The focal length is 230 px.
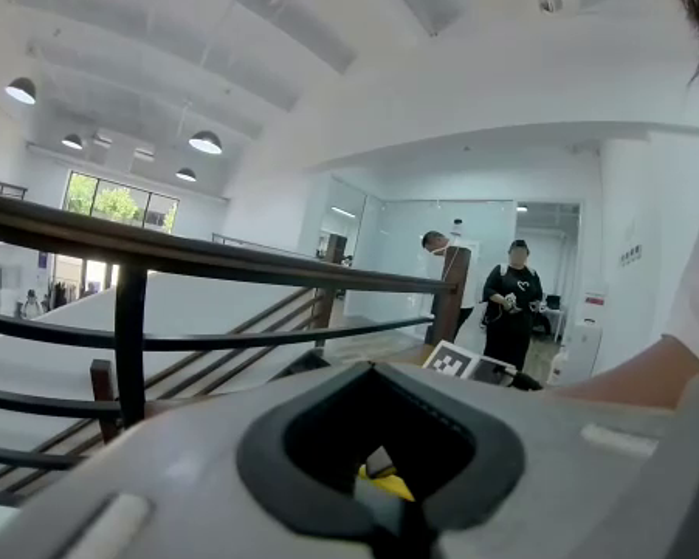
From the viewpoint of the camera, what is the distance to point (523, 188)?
92.99 inches

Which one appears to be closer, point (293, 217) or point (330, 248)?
point (330, 248)

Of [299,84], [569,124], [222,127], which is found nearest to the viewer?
[569,124]

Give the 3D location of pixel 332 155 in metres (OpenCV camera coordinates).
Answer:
(-0.192, -1.262, 2.177)

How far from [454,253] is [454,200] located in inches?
78.65

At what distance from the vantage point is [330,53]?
76.06 inches

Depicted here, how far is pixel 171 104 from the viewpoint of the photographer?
2.562 m

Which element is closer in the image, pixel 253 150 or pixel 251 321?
pixel 251 321

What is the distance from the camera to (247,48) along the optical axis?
72.05 inches

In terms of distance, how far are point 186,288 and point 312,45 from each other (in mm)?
2720

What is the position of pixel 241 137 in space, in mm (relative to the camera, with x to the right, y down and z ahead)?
(-1961, -2430, 3459)

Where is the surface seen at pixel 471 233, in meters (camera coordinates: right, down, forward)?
(1.652, -0.600, 2.852)

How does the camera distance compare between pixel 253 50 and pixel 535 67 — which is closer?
pixel 535 67

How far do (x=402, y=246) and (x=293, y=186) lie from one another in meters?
1.841

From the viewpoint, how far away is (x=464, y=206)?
9.527 feet

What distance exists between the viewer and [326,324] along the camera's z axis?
229.4 centimetres

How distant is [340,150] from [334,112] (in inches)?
23.76

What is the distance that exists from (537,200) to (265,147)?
396.9cm

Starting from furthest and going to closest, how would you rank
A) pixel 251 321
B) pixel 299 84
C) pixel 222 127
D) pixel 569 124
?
pixel 222 127 → pixel 299 84 → pixel 251 321 → pixel 569 124

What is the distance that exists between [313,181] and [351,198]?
90.1cm

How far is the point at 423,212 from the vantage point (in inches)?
129.57

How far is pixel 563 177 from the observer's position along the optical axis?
6.580 feet

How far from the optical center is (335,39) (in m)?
1.743
